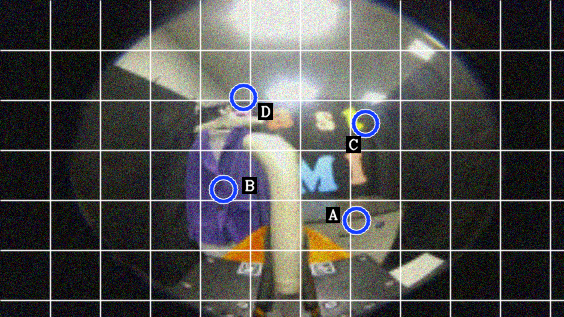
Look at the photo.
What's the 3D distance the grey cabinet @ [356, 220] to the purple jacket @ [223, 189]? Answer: 53.1 cm
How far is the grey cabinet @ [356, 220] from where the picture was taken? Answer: 46.9 cm
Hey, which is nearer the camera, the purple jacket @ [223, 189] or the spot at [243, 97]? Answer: the purple jacket @ [223, 189]
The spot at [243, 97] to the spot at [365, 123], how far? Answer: 292.2 cm
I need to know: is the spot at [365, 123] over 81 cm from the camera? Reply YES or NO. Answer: YES
